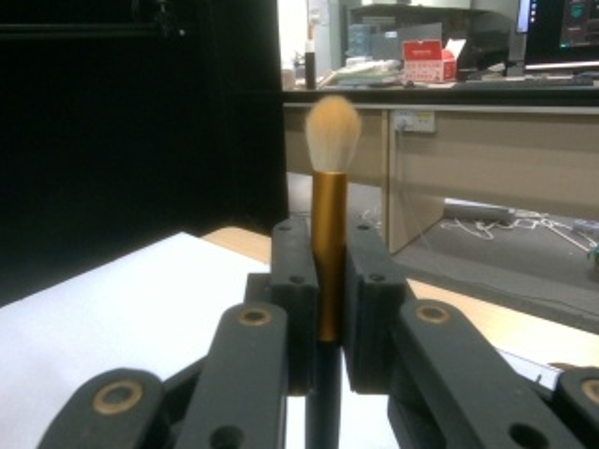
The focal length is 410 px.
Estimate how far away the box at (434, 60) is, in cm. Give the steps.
True span: about 20.8 cm
Opposite edges: (405, 60), (455, 60)
Apparent span = 455 - 405 = 50 px
Distance = focal length * true span / apparent span = 410 * 20.8 / 50 = 170.6 cm
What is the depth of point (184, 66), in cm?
139.1
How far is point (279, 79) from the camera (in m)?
1.332
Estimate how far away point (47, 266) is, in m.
1.179
